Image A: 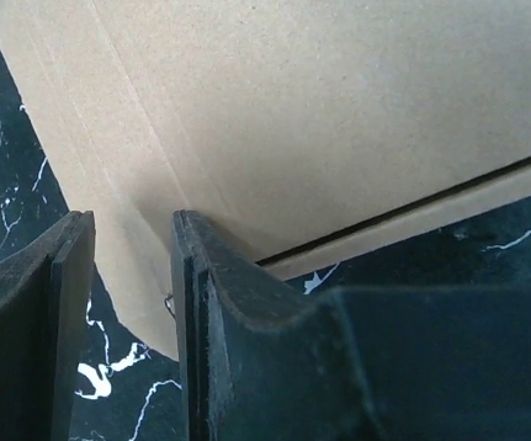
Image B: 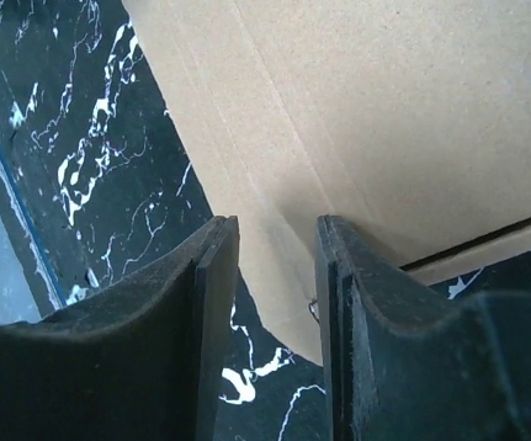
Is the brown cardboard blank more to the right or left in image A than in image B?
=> left
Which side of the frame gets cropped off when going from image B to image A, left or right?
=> left
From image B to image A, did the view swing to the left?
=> no
